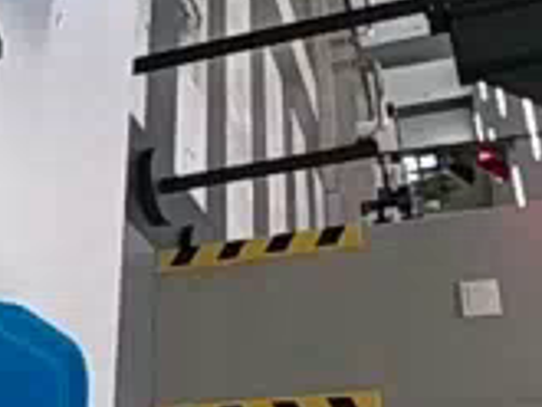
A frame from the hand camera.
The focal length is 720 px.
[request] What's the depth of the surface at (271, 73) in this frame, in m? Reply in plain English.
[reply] I'd estimate 5.66 m.
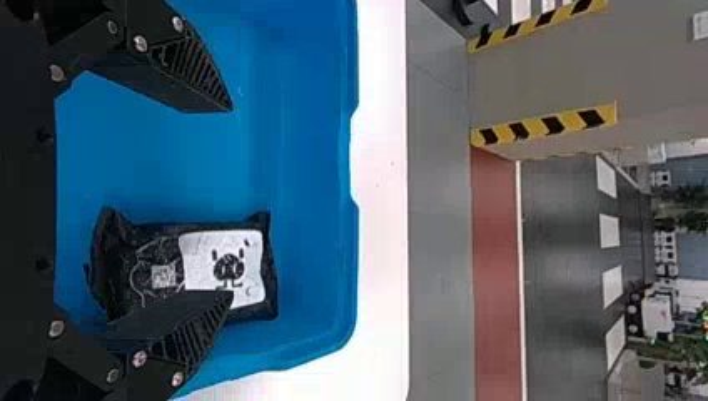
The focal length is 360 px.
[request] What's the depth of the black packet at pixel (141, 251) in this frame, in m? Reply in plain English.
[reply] I'd estimate 0.22 m.
